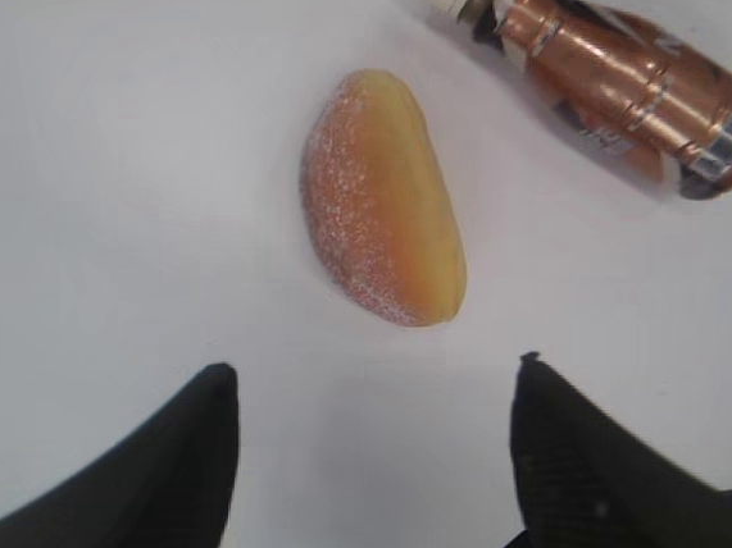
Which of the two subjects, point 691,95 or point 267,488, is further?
point 267,488

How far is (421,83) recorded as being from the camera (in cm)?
31.1

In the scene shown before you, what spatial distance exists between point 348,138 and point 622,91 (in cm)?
12.2

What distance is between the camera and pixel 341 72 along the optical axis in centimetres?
30.7

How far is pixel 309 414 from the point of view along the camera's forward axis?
1.023 ft

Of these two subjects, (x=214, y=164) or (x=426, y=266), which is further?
(x=214, y=164)

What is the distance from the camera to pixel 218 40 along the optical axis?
30.0cm

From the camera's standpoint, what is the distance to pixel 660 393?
33.1 cm

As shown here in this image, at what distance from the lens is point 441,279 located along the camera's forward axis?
0.258m

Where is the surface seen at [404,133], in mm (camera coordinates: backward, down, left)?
(-257, -58, -16)

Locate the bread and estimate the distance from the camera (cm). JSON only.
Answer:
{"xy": [383, 197], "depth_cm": 24.9}

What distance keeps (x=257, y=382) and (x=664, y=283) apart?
213 millimetres

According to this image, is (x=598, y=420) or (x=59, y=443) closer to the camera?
(x=598, y=420)

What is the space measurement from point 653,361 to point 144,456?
0.991 ft

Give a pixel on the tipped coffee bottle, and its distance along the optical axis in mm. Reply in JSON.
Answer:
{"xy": [621, 73], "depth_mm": 269}

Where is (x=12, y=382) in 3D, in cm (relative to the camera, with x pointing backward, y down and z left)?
(-29.6, 5.0, 16.3)

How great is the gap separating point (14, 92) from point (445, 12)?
0.203 metres

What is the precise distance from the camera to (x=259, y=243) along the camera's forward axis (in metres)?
0.306

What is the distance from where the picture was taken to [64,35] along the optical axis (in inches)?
11.52
